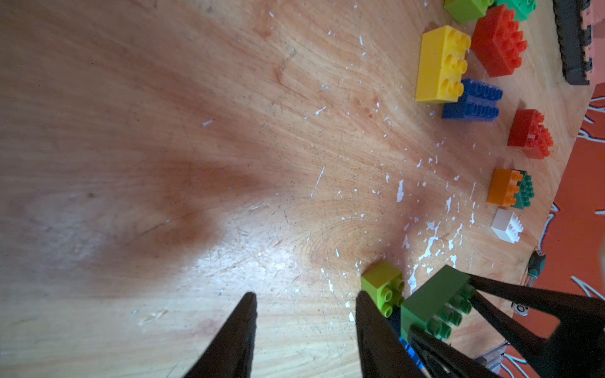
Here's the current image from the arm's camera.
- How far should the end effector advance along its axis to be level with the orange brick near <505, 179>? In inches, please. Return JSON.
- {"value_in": 7.8}
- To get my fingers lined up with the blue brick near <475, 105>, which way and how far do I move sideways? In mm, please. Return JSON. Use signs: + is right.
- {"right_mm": 154}
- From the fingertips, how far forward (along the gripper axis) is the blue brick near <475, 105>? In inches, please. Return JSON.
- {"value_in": 5.4}
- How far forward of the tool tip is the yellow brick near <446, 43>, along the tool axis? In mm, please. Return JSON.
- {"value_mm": 123}
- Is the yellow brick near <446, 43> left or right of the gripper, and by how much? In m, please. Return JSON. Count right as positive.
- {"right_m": 0.105}
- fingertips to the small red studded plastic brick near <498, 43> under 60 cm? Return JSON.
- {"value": true}
